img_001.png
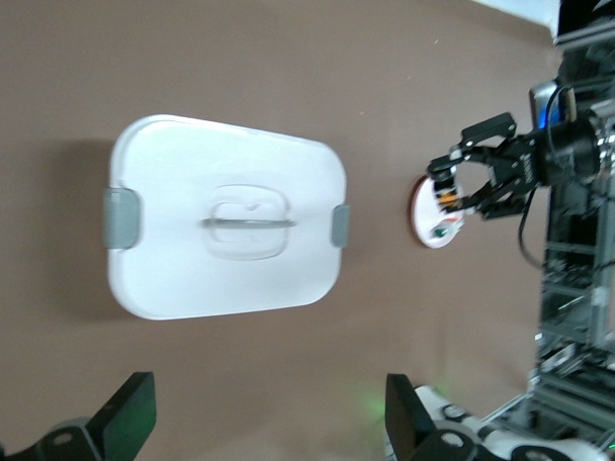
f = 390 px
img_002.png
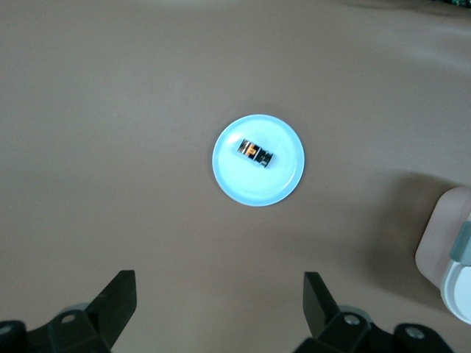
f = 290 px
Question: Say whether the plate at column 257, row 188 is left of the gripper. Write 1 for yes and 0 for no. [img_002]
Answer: 0

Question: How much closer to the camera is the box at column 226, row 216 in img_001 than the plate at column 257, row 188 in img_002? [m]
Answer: 0.102 m

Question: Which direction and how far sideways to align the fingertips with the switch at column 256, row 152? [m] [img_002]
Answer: 0.046 m to the right

